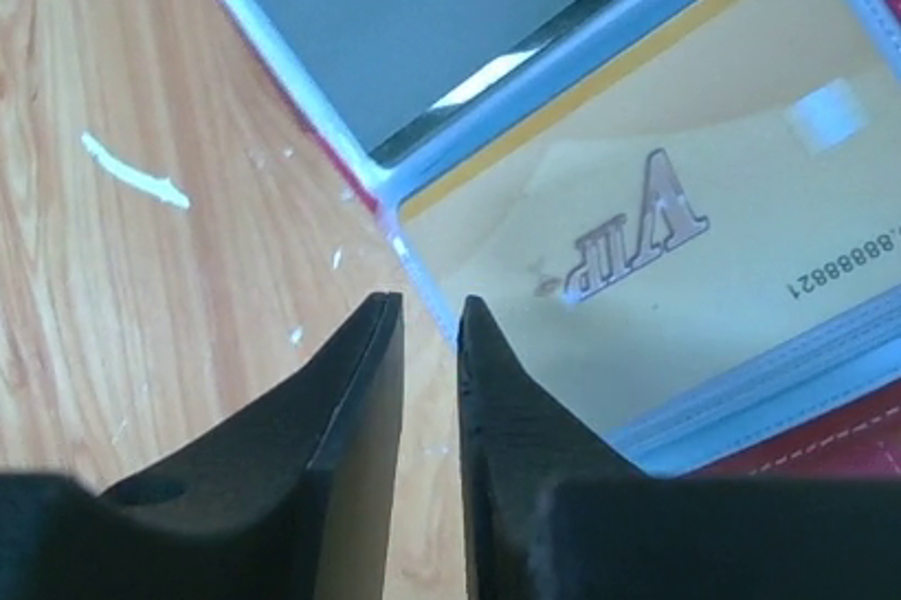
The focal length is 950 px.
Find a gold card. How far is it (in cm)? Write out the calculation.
Location: (726, 192)
Endpoints: (593, 74), (777, 345)
Span in the image = sqrt((777 - 593)**2 + (345 - 74)**2) = 328 px
Real span ~ 5.4 cm
Distance = focal length * real span / span in the image = 950 * 5.4 / 328 = 15.6 cm
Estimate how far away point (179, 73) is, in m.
0.211
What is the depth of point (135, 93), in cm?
21.6
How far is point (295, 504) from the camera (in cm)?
7.0
